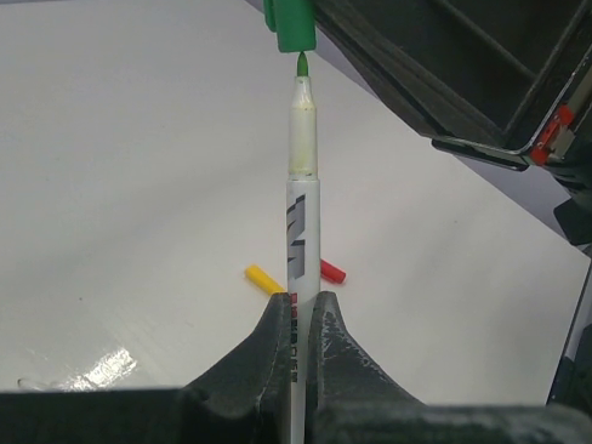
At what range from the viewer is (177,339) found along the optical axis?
0.342m

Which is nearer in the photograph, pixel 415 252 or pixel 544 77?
pixel 544 77

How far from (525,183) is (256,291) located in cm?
46.4

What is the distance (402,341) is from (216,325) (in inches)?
6.37

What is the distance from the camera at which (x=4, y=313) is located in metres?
0.316

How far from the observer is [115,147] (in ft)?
1.492

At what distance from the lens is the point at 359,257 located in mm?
462

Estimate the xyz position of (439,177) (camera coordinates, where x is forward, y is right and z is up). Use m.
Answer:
(0.617, 0.192, 0.059)

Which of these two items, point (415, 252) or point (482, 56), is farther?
point (415, 252)

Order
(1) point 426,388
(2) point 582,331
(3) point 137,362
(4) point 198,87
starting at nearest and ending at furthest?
(3) point 137,362
(1) point 426,388
(2) point 582,331
(4) point 198,87

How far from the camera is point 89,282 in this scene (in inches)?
13.79

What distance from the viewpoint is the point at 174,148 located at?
480mm

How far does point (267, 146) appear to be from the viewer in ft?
1.758

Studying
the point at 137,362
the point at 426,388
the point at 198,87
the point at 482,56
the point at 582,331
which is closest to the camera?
the point at 482,56

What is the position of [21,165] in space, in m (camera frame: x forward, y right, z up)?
(0.404, -0.226, 0.047)

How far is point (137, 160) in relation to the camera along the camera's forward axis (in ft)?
1.484

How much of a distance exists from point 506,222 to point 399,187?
158 millimetres

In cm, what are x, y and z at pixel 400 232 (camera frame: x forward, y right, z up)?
(51.1, 11.5, -1.1)

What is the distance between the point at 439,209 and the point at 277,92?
10.19 inches

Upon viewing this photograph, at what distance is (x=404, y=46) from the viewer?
0.134 metres

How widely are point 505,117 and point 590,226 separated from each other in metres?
0.133

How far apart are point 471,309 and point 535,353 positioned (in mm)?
77

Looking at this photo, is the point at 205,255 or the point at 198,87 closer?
the point at 205,255
